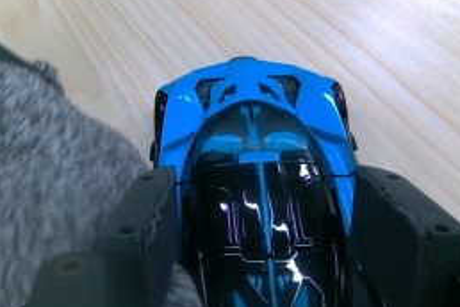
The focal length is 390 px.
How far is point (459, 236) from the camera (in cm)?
6.5
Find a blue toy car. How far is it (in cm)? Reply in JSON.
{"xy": [255, 143], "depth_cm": 11.1}
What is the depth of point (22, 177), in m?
0.093
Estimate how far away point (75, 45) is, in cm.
18.7
